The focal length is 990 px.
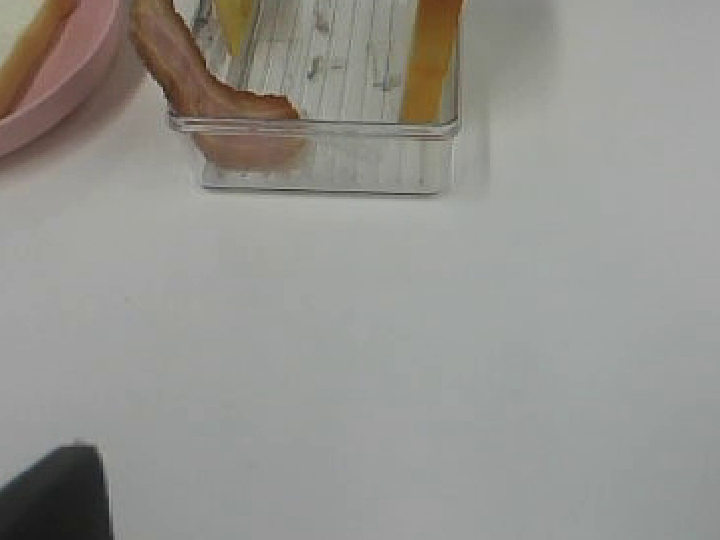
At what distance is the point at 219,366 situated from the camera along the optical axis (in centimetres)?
41.8

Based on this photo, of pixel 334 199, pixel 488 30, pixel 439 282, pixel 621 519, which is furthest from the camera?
pixel 488 30

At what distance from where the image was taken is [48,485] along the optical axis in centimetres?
10.6

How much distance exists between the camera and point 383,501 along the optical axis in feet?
1.235

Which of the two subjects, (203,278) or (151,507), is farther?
(203,278)

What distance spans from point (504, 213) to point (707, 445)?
0.141 metres

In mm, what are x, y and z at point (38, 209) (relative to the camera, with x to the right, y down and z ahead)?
(-151, -29, 479)

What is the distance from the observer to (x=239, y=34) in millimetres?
539

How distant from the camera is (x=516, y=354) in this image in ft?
1.359

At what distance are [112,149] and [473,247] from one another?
189mm

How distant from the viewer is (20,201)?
0.483m

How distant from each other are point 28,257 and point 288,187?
121mm

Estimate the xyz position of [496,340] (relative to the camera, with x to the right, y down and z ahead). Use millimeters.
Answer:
(58, 30, 420)

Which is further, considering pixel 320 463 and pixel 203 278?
pixel 203 278

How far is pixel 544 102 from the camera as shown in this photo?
512 millimetres

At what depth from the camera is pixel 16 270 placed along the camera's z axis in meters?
0.456

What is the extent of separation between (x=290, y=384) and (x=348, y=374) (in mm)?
24

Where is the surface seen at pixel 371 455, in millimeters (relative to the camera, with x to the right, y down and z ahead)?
(5, 72, 389)

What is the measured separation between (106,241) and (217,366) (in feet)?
0.299

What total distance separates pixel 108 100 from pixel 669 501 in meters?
0.341

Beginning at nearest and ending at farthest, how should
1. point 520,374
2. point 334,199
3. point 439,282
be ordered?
point 520,374 → point 439,282 → point 334,199

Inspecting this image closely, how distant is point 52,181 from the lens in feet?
1.607

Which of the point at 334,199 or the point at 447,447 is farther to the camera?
the point at 334,199
